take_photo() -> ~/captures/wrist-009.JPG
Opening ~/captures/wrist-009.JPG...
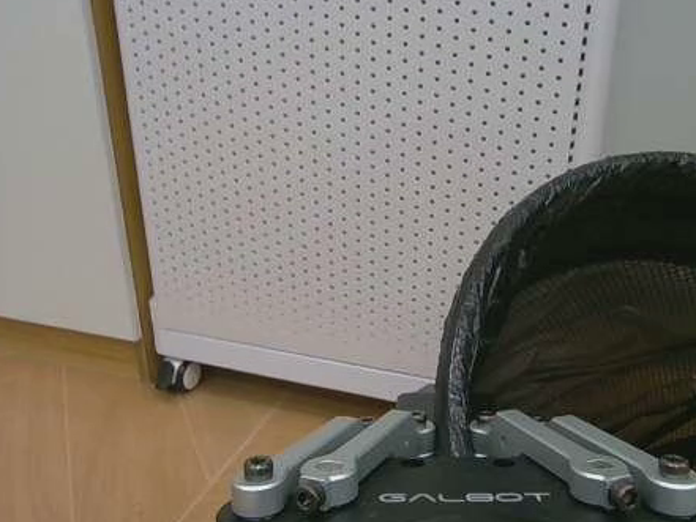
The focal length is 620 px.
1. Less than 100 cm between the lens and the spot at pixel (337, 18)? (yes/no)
Yes
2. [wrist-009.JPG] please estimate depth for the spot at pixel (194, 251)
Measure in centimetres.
81.0 cm
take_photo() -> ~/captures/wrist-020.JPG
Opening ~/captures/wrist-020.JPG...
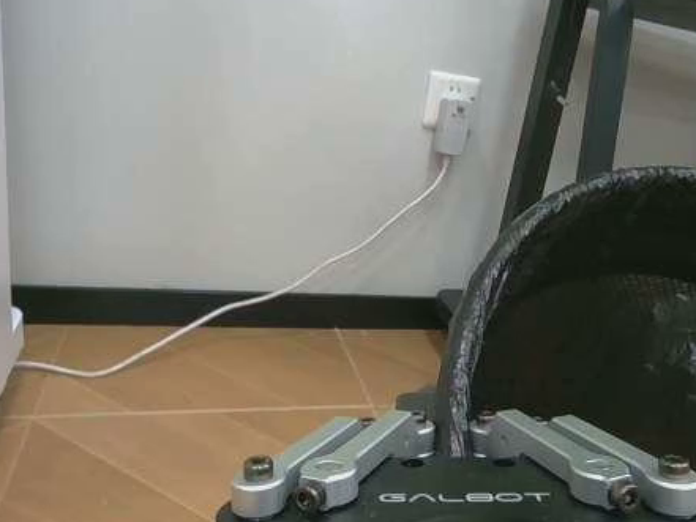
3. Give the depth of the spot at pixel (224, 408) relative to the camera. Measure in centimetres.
80.2 cm
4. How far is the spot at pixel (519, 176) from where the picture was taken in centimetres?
90.1 cm
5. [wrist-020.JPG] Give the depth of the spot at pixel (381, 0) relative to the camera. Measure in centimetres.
88.6 cm
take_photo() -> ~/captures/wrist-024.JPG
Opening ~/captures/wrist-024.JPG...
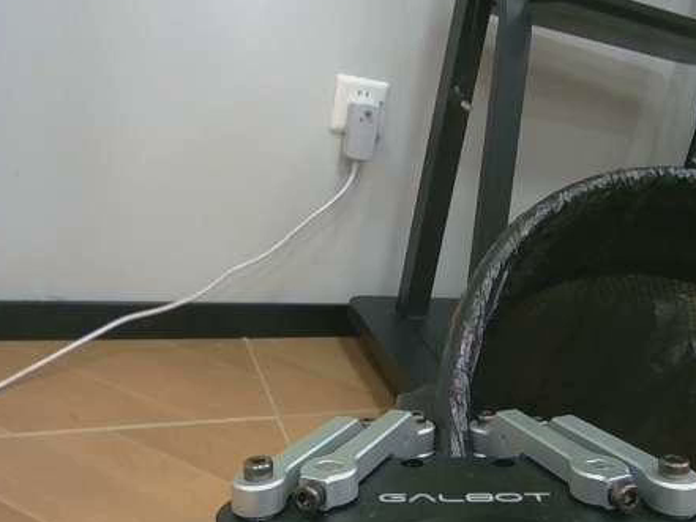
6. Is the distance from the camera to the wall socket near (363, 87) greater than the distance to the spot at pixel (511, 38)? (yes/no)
Yes
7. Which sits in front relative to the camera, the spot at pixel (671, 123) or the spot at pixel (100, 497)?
The spot at pixel (100, 497)
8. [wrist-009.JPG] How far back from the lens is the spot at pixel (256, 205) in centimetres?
75.1 cm
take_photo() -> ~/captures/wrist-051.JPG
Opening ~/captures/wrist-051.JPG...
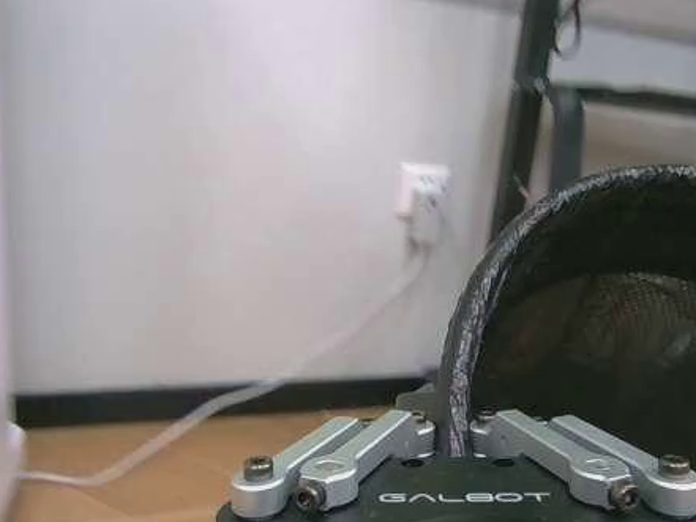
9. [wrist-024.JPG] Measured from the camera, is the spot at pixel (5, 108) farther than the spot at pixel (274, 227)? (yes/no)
No
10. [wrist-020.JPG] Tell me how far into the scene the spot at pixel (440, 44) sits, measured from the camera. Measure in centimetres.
92.7 cm
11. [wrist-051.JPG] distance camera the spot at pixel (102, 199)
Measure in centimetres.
91.0 cm
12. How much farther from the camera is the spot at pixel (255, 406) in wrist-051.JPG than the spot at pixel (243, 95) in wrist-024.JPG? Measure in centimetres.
14.1 cm
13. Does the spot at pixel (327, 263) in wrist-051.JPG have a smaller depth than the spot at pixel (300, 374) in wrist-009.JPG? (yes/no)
No
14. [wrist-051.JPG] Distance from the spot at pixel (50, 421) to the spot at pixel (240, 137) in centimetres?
50.9 cm
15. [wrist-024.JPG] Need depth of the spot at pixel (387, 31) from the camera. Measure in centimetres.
93.9 cm
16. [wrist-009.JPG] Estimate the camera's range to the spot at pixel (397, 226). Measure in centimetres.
69.1 cm
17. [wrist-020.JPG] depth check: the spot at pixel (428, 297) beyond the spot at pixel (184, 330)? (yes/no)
Yes
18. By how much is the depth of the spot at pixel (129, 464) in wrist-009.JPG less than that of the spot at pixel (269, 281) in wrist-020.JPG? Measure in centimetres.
23.1 cm
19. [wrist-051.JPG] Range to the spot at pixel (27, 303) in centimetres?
92.7 cm
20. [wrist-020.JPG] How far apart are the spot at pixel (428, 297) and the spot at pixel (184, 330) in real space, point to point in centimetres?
40.5 cm
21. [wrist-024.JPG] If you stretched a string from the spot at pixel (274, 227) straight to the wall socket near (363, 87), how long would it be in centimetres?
25.6 cm
